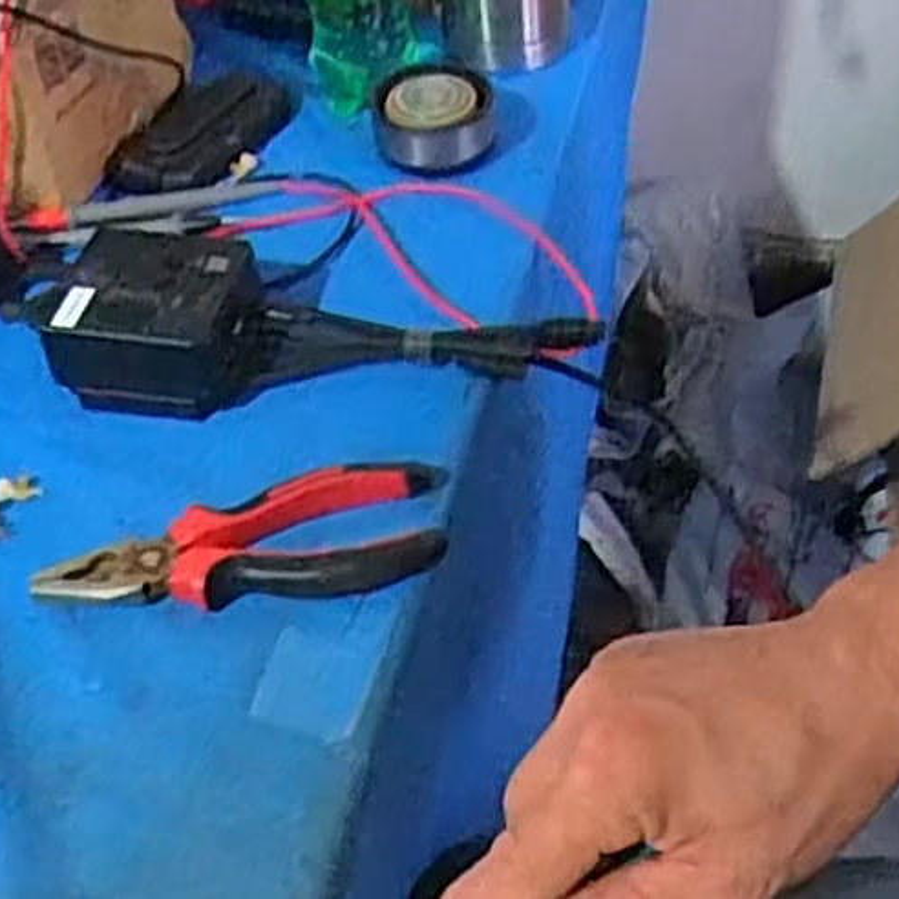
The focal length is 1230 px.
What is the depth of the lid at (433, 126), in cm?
68.1
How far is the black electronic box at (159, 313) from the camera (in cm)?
56.3
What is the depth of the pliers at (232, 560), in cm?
49.2
